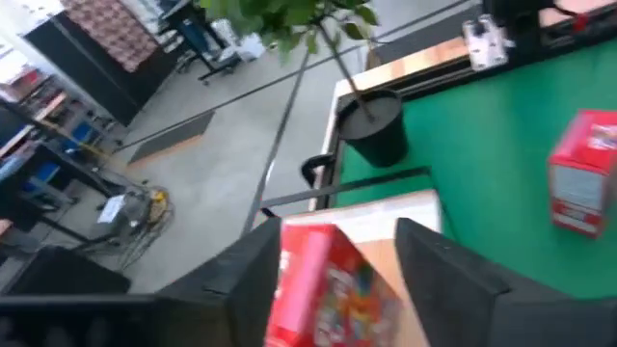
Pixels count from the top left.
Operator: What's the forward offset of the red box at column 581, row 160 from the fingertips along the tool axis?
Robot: 6.7 inches
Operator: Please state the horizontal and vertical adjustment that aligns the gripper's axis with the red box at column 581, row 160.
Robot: right by 9.1 inches; down by 1.0 inches
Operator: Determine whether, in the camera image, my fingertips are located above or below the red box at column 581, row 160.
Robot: below
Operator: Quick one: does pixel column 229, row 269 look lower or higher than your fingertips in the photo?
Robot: lower
